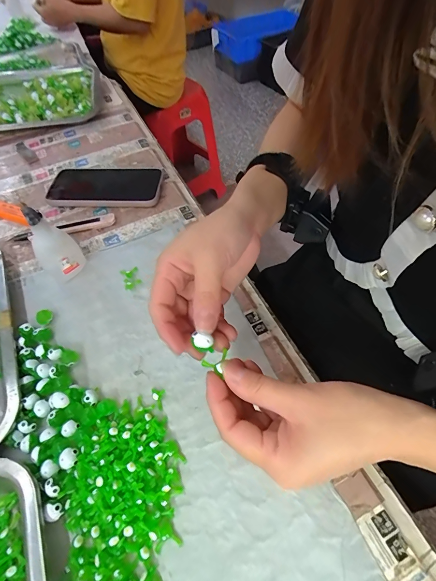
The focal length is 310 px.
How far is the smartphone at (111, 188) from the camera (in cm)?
45.5
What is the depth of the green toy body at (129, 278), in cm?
36.7
